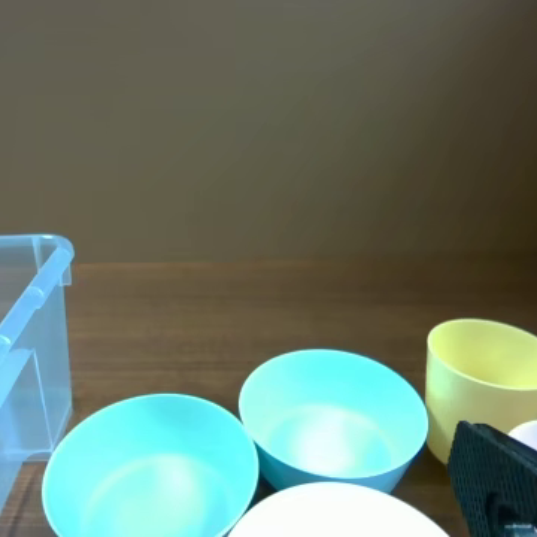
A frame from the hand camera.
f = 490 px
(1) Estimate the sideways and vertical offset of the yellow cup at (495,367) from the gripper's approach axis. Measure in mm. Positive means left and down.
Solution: [-184, 133]
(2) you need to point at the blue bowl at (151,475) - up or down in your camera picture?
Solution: down
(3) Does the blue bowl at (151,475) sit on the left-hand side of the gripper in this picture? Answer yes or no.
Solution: yes
